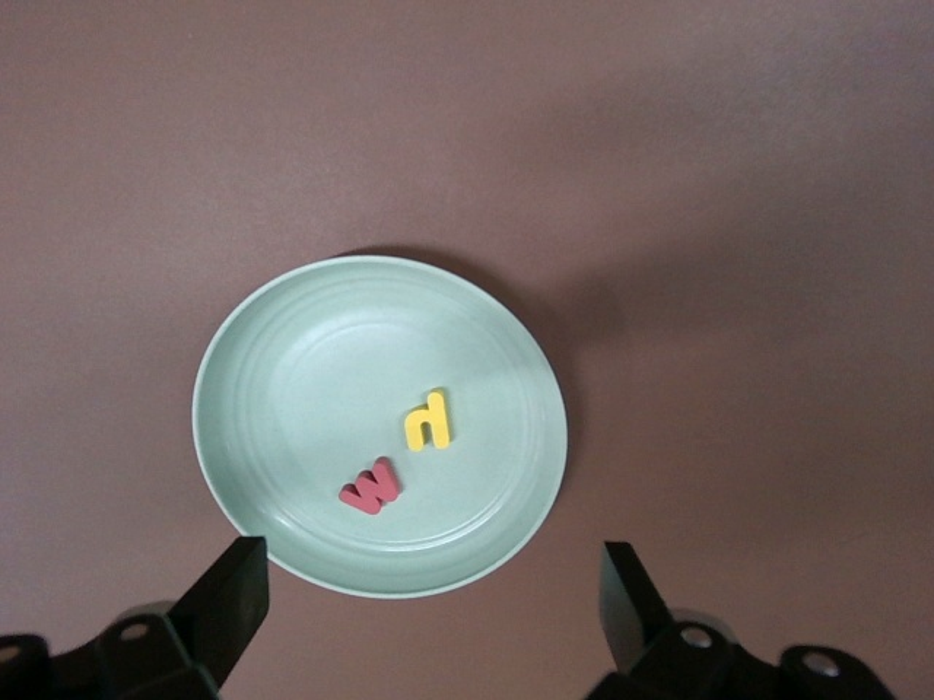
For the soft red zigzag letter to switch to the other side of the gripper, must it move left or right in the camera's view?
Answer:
Right
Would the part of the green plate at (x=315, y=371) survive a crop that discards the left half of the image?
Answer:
No
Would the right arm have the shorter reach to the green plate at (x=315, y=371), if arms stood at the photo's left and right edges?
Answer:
No
